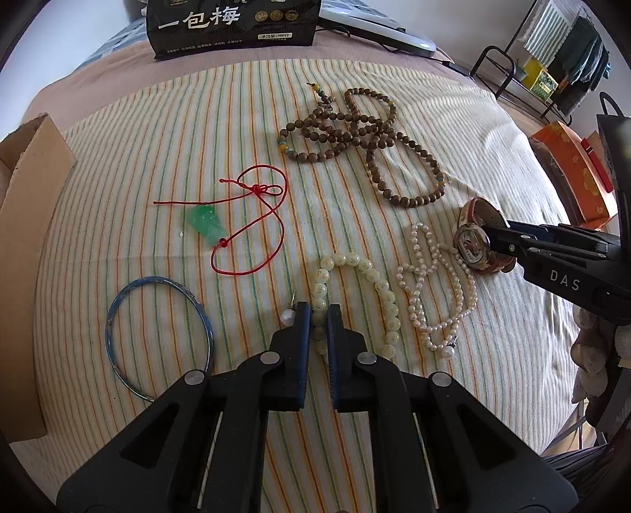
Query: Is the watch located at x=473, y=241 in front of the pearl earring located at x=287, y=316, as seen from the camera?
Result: No.
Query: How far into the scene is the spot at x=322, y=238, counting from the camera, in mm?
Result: Around 139 mm.
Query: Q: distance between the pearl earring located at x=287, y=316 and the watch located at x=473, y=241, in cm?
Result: Around 13.1 cm.
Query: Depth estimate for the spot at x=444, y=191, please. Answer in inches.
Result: Around 6.4 in.
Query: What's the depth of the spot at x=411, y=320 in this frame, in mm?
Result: Around 130 mm.
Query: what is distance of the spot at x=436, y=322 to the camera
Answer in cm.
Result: Around 13.0 cm.
